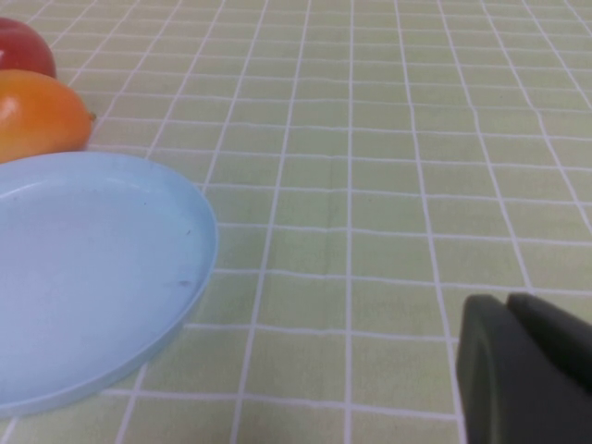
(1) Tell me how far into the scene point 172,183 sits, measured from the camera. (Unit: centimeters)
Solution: 36 centimetres
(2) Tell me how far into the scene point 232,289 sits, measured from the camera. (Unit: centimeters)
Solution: 31 centimetres
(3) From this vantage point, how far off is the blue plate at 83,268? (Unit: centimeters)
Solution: 32 centimetres
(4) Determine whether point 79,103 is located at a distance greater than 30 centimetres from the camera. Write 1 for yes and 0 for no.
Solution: 1
